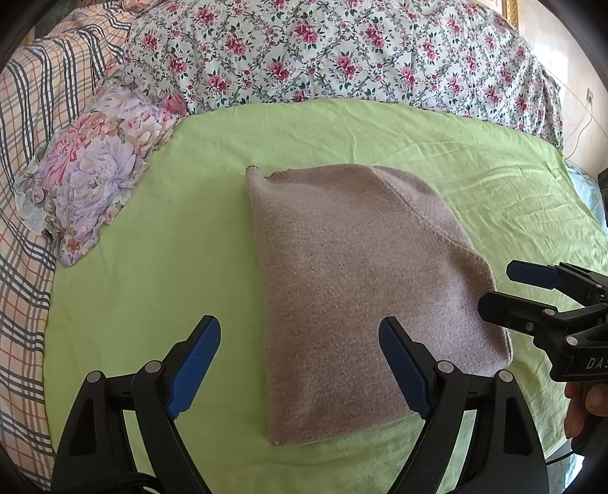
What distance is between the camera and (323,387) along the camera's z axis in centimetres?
14.5

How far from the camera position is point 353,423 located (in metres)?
0.136

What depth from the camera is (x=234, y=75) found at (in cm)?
39.2

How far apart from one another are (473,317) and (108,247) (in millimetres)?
495

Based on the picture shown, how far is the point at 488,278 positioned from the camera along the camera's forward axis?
6.89 inches

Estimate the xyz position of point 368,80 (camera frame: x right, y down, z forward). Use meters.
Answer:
(0.152, -0.390, 0.400)

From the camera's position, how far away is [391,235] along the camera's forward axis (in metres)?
0.211

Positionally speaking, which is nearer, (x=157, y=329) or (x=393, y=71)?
(x=157, y=329)

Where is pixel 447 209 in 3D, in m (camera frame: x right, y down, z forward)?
(0.179, -0.056, 0.242)

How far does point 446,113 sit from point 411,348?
0.594 m

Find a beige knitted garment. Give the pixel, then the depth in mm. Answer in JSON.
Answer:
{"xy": [361, 288], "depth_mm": 175}

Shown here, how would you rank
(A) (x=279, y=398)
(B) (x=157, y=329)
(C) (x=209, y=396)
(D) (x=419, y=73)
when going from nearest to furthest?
(A) (x=279, y=398) → (C) (x=209, y=396) → (B) (x=157, y=329) → (D) (x=419, y=73)

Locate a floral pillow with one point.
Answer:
(95, 167)

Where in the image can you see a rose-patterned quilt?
[342,49]

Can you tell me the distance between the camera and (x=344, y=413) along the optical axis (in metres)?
0.139

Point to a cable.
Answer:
(581, 129)

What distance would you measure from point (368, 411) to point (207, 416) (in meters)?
0.138

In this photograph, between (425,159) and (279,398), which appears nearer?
(279,398)

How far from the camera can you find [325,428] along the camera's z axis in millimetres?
135

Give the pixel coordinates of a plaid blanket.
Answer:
(19, 279)

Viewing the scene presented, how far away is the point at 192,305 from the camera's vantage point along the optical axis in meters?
0.231

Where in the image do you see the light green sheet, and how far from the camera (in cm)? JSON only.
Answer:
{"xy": [151, 266], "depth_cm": 26.3}

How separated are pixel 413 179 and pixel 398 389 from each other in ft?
0.859
